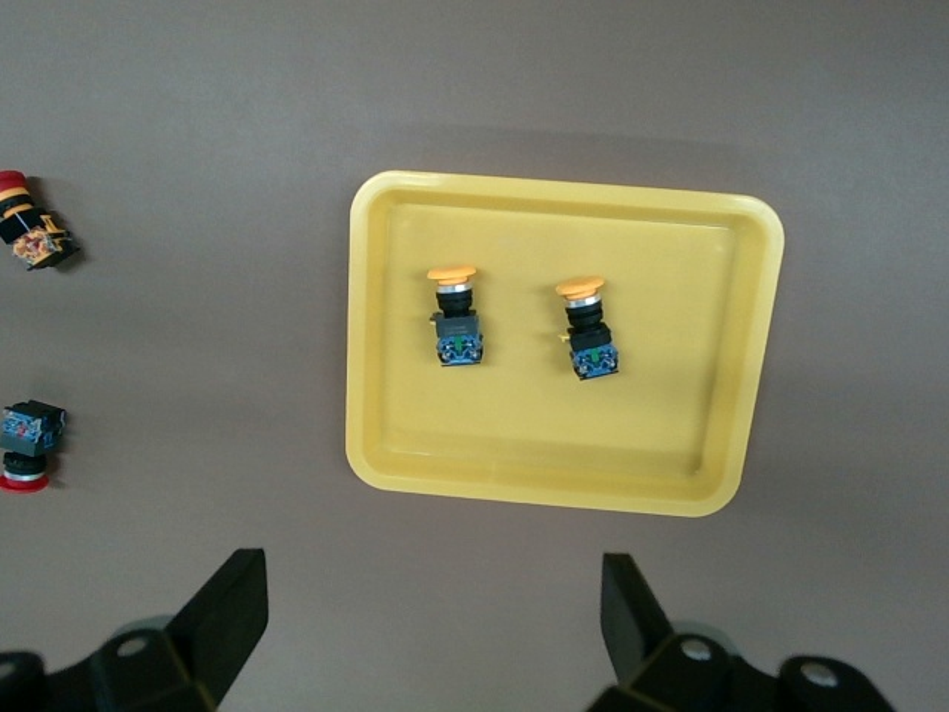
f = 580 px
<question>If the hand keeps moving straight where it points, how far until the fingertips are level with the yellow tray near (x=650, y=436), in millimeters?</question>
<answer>~332 millimeters</answer>
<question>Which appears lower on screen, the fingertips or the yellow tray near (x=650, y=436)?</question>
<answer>The fingertips</answer>
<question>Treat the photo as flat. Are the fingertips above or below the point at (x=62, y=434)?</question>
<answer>Below</answer>
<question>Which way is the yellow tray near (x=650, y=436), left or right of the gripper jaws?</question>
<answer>Right</answer>
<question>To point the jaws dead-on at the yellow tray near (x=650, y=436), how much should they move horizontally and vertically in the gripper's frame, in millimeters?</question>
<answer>164 millimeters to the right and 48 millimeters down</answer>
